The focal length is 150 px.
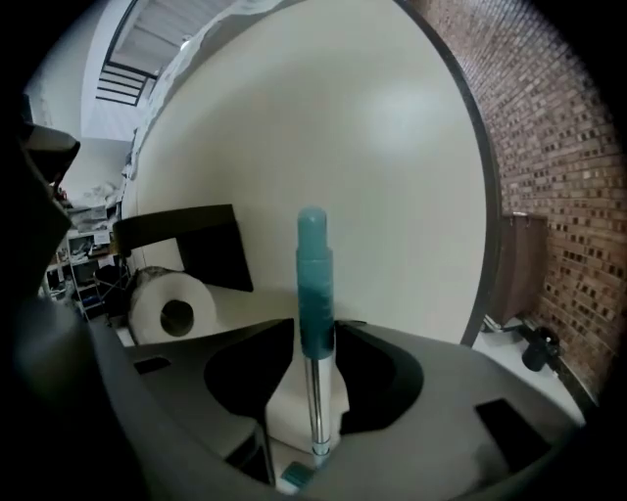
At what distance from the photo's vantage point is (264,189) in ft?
0.424

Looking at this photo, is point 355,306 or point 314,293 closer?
point 314,293

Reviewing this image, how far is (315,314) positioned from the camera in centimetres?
9.2

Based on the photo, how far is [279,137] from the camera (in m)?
0.115

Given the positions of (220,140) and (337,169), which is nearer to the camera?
(337,169)

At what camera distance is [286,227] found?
12.9cm

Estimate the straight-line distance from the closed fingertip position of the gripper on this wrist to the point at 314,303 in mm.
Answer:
21

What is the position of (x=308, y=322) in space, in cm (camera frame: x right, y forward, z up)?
(-0.4, 9.2, -5.0)

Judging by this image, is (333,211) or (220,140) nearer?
(333,211)

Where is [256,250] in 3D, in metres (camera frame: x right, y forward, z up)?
(-0.058, 0.139, -0.004)

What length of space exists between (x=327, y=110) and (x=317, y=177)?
62mm

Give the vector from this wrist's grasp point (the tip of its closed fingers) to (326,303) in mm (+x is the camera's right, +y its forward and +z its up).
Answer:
(15, -12, 15)

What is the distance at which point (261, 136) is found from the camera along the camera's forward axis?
0.121 metres

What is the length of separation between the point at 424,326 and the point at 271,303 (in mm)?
150

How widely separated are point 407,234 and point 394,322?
7.9 cm

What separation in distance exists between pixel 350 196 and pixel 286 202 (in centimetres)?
5.4

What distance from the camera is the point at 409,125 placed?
82 millimetres

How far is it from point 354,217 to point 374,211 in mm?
16

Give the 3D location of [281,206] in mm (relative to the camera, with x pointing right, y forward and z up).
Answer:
(-29, 127, 36)

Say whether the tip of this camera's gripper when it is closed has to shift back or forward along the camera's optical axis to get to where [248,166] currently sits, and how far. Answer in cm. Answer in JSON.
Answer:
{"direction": "forward", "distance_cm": 2.4}

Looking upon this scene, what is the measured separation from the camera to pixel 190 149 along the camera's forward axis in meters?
0.148

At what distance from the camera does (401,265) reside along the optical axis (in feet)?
0.349

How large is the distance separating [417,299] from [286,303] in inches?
4.68

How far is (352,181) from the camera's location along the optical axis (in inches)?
4.15

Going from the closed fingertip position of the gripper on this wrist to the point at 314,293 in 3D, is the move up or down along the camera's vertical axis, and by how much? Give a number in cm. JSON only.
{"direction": "up", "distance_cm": 2.3}
